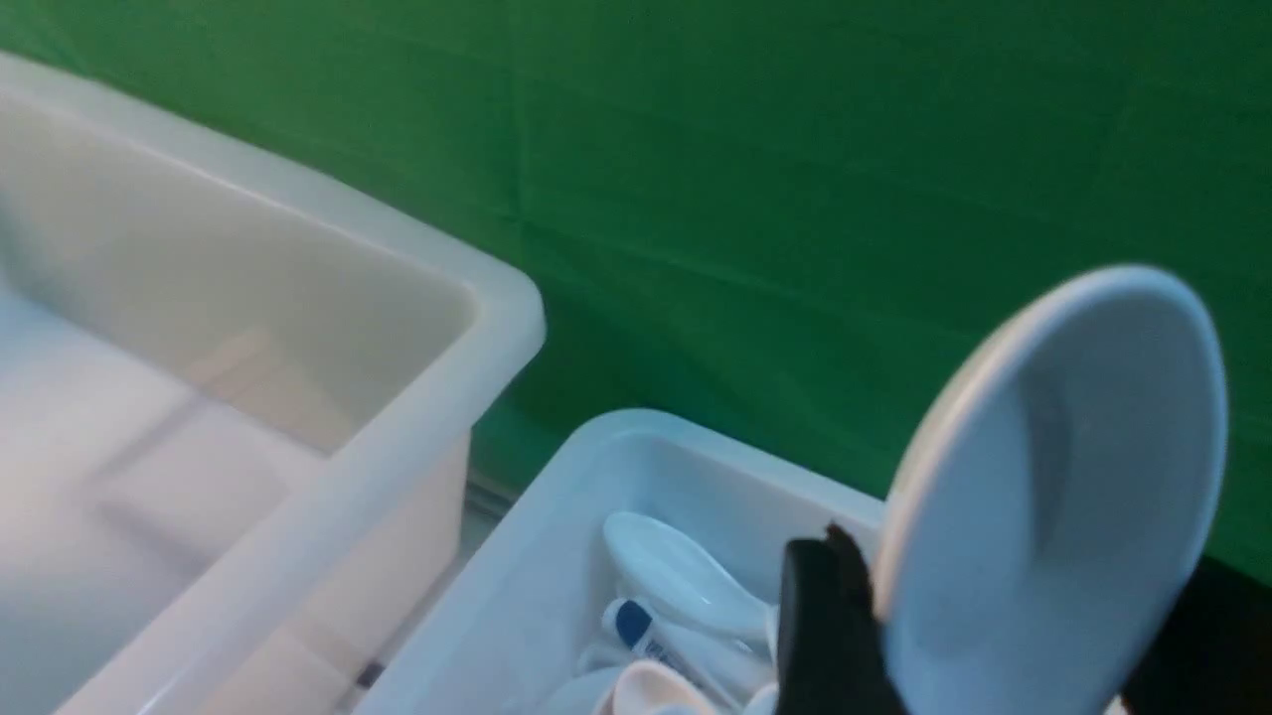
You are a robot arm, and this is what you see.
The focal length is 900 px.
> Does a 0.05 m opening suffice to grasp the white spoon seen at 669,567 across its width?
A. No
B. Yes
B
> Whats the length of the white spoon seen at 669,567
A. 0.152 m
B. 0.071 m
C. 0.033 m
B
> the depth at the white spoon seen at 669,567?
A. 0.714 m
B. 0.338 m
B
